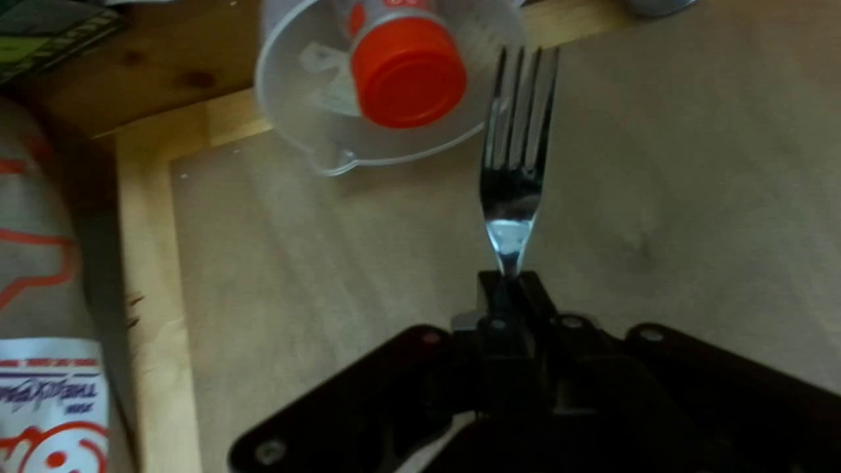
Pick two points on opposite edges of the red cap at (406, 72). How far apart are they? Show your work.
Actual size ≈ 4.9 cm
Endpoints: (356, 85), (460, 59)
Apparent size = sqrt((460 - 356)^2 + (85 - 59)^2) = 107 px
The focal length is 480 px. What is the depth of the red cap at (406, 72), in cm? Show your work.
Depth = focal length * actual size / apparent size = 480 * 4.9 / 107 = 22.0 cm
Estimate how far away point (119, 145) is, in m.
0.378
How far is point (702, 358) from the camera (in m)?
0.110
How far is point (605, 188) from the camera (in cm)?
30.7
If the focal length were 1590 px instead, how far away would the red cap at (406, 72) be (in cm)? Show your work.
Depth = focal length * actual size / apparent size = 1590 * 4.9 / 107 = 72.8 cm
